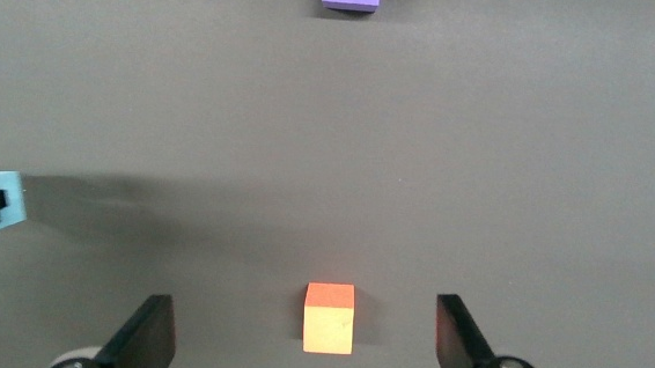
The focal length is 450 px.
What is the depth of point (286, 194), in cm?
57.8
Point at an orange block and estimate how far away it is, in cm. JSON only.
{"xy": [330, 318], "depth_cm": 54.2}
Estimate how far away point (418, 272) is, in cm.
58.7
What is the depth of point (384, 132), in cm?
55.8
